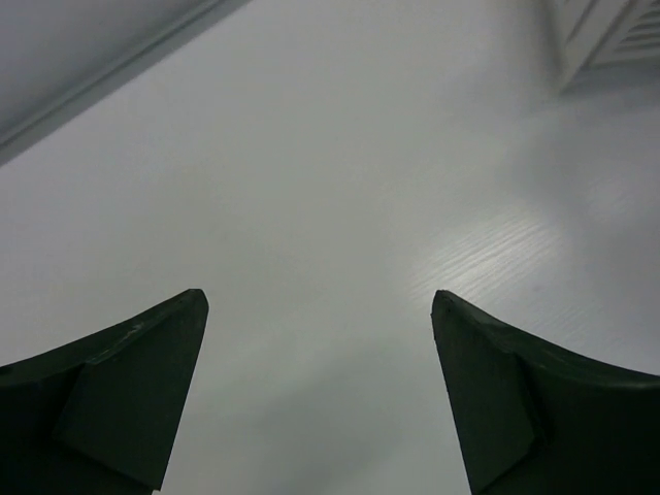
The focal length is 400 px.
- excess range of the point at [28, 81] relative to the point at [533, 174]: 113 mm.
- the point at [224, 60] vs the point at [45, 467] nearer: The point at [45, 467].
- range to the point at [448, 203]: 380 mm.
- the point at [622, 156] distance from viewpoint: 361 mm.
